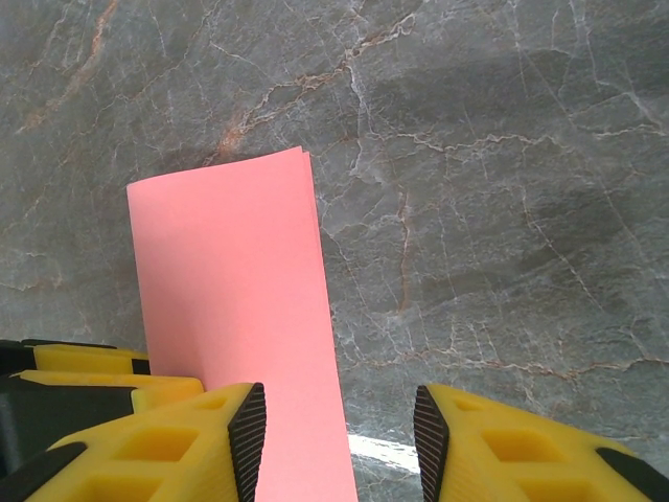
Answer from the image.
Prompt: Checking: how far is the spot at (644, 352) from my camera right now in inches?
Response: 4.3

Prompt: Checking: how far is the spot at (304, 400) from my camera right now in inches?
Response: 6.4

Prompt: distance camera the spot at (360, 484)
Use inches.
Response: 6.1

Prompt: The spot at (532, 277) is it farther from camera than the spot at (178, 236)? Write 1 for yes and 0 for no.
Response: 0

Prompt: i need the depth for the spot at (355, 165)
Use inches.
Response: 5.8

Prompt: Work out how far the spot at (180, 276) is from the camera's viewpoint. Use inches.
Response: 7.4

